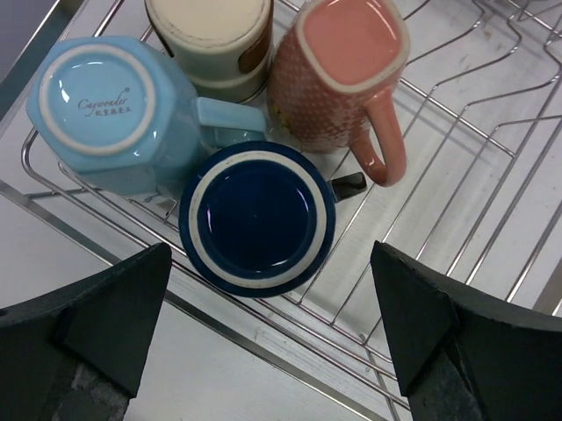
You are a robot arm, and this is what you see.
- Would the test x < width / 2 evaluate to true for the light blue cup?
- yes
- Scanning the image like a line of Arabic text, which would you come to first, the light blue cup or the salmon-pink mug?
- the salmon-pink mug
